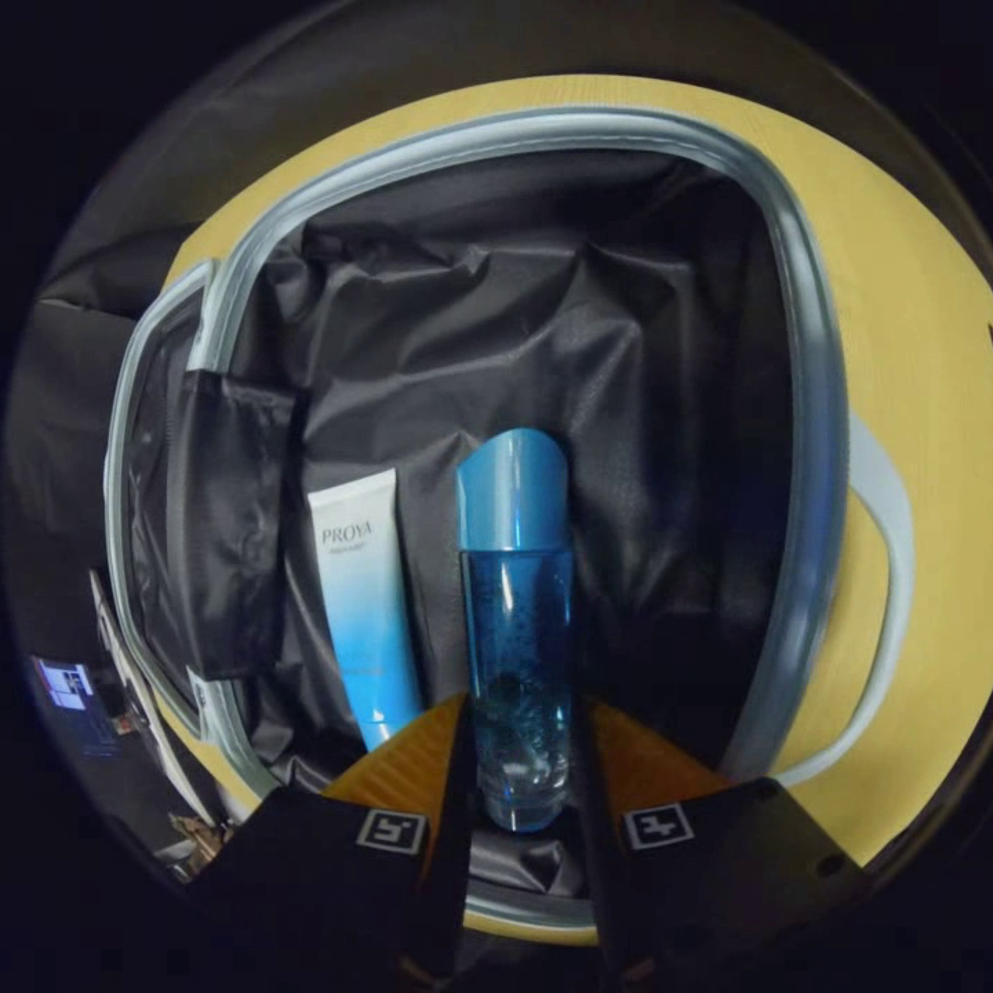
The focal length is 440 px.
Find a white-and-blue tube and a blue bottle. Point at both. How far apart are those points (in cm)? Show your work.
White-and-blue tube: pixel (362, 593), depth ≈ 16.5 cm
Blue bottle: pixel (516, 607), depth ≈ 12.7 cm
Offset across the image ≈ 6.4 cm
Depth offset = 16.5 − 12.7 = 3.8 cm
Total distance = √(offset across the image² + depth offset²) = √(6.4² + 3.8²) = 7.4 cm
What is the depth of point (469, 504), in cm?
13.4
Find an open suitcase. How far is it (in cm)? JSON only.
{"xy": [811, 455], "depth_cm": 8.8}
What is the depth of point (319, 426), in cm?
18.2
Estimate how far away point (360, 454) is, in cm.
17.7
